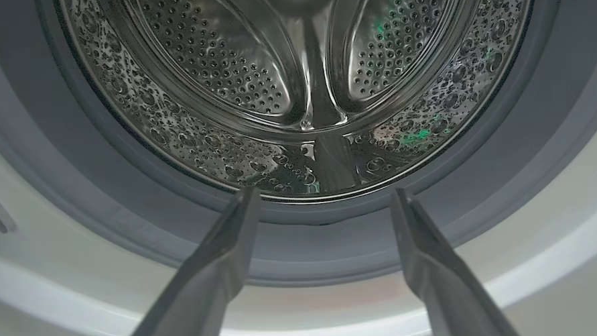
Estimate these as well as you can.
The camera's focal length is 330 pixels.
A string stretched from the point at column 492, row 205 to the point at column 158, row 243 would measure 231 mm.
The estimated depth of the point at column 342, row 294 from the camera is 266 mm.
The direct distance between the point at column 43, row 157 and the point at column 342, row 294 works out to 222 mm.
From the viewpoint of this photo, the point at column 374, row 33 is 479 mm away.
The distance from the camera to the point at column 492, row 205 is 211 mm.
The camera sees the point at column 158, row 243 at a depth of 231 mm.
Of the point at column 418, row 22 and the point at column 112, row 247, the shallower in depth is the point at column 112, row 247.
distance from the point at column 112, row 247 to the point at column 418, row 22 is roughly 460 mm
